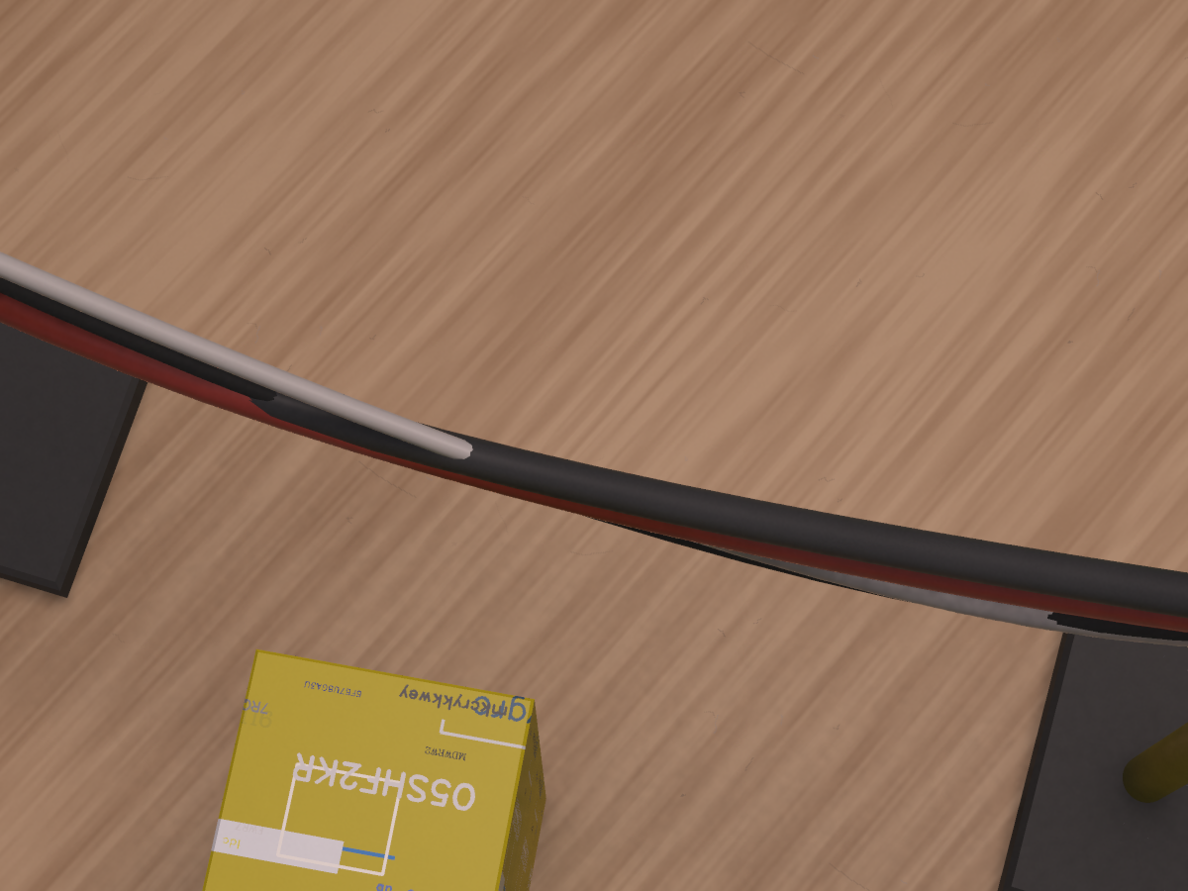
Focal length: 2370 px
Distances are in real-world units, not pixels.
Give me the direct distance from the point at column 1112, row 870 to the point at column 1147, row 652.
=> 0.070 m
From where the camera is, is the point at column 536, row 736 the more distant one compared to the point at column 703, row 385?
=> nope
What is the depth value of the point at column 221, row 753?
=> 0.759 m
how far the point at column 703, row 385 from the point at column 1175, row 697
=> 0.184 m
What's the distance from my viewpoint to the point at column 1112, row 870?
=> 0.735 m
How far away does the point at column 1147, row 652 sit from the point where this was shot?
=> 0.754 m
